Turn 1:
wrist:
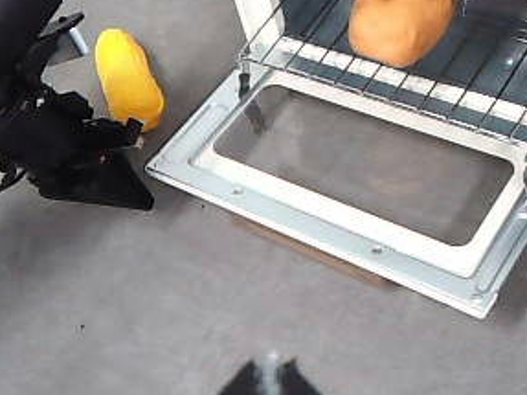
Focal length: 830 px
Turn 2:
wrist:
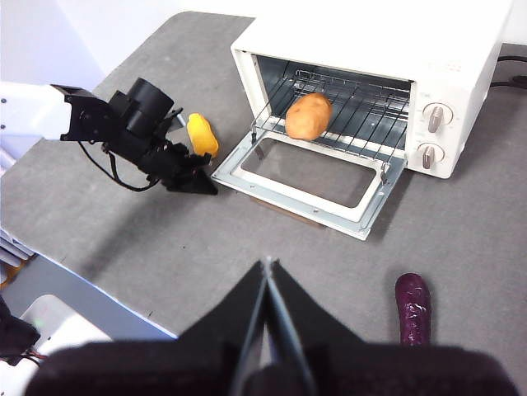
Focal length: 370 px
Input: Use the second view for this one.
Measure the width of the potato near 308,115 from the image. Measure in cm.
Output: Maybe 7.5 cm.
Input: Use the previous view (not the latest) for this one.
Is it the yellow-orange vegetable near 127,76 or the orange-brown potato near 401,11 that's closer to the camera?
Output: The orange-brown potato sits closer.
